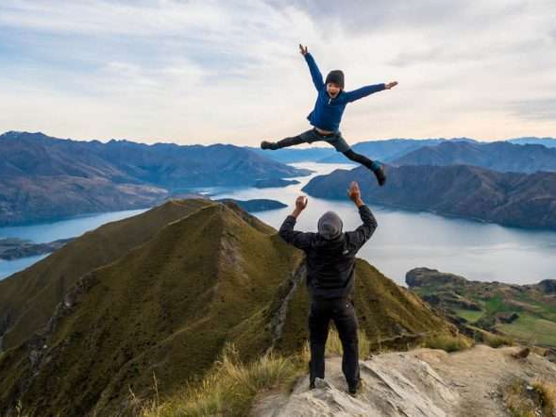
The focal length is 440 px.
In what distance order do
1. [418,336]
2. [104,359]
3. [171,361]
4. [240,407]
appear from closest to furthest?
[240,407] → [418,336] → [171,361] → [104,359]

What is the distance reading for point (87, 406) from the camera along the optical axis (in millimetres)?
61010

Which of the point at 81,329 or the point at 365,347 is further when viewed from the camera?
the point at 81,329

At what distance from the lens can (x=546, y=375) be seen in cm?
1567

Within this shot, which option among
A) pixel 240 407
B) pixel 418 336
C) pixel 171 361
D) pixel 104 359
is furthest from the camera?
pixel 104 359

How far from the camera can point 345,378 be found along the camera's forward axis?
1096 centimetres

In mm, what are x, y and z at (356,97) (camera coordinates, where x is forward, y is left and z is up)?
(11564, -2076, 2929)

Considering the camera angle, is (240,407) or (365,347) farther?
(365,347)

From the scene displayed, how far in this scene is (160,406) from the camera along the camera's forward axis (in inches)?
434

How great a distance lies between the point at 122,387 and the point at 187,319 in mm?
13992

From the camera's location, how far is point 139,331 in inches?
2876

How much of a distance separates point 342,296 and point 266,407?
3.29 meters

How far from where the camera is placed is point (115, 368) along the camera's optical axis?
2601 inches

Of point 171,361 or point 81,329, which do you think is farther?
point 81,329

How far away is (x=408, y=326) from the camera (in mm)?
61322

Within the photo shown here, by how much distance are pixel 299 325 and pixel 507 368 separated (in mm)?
39637

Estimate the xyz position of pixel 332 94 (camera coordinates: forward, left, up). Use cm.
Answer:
(1122, -141, 290)

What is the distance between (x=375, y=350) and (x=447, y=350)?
313 cm

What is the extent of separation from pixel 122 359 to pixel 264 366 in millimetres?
61891

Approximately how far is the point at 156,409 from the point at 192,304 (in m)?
64.7

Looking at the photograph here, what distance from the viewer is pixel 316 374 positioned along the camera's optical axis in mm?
10267

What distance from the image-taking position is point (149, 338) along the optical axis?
70.9 meters

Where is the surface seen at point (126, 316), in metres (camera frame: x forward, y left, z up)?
(78.01, 25.35, -18.20)
